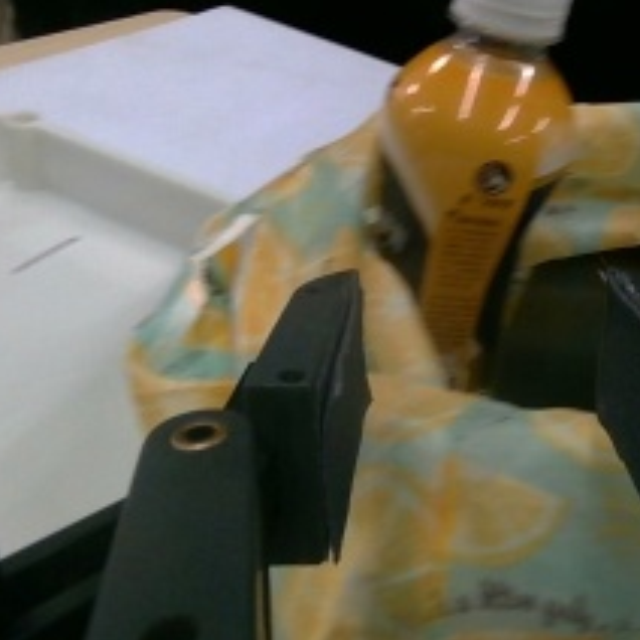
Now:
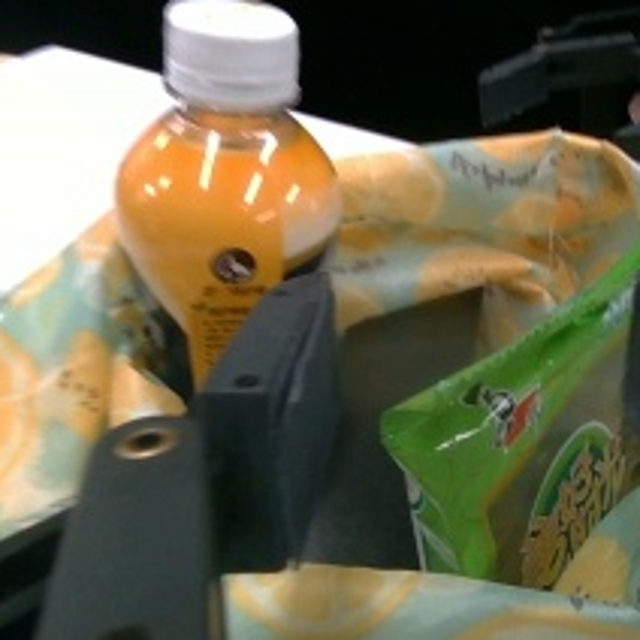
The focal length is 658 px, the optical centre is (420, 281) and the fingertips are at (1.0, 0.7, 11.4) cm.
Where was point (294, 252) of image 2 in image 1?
[543, 172]
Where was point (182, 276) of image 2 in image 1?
[444, 184]
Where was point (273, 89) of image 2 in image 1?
[546, 24]
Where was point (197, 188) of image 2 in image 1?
[460, 110]
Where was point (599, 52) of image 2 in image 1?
out of view
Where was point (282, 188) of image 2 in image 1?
[534, 117]
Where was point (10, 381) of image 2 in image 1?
[278, 264]
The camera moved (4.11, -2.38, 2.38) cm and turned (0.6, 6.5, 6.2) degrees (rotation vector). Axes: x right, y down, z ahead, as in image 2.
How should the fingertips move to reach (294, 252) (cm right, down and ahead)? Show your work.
Same point in image 1: (543, 172)
Lens distortion: small
Without the rotation = (543, 172) rotated by (-0.6, -6.5, -6.2) degrees = (455, 172)
Shift in x = 455 − 294 = 161 px
Pixels from centre = 455 − 420 = 35 px
Depth = (focal length × move right − pixels from centre × move ahead) / shift = (658 × 4.11 − 35 × 2.38) / 161 = (2704.38 − 83.3) / 161 = 2621.08 / 161 = 16.3 cm
Right of the camera = (x − centre x) × depth / focal length = (294 − 420) × 16.3 / 658 = -3.1 cm
Down from the camera = (y − centre y) × depth / focal length = (252 − 281) × 16.3 / 658 = -0.7 cm
From the fingertips = (right, down, depth) − fingertips = (-3.1, -0.7, 16.3) − (1.0, 0.7, 11.4) = (-4.1, -1.4, 4.9) cm
Would the fingertips close on that exact spot? no
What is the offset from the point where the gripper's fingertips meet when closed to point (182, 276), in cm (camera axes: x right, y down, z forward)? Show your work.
Same point in image 1: (444, 184)
Lens distortion: small
Without the rotation = (444, 184) rotated by (-0.6, -6.5, -6.2) degrees = (359, 193)
Shift in x = 359 − 182 = 177 px
Pixels from centre = 359 − 420 = -61 px
Depth = (focal length × move right − pixels from centre × move ahead) / shift = (658 × 4.11 − (-61) × 2.38) / 177 = (2704.38 − (-145.18)) / 177 = 2849.56 / 177 = 16.1 cm
Right of the camera = (x − centre x) × depth / focal length = (182 − 420) × 16.1 / 658 = -5.8 cm
Down from the camera = (y − centre y) × depth / focal length = (276 − 281) × 16.1 / 658 = -0.1 cm
From the fingertips = (right, down, depth) − fingertips = (-5.8, -0.1, 16.1) − (1.0, 0.7, 11.4) = (-6.8, -0.8, 4.7) cm
Would the fingertips close on that exact spot? no
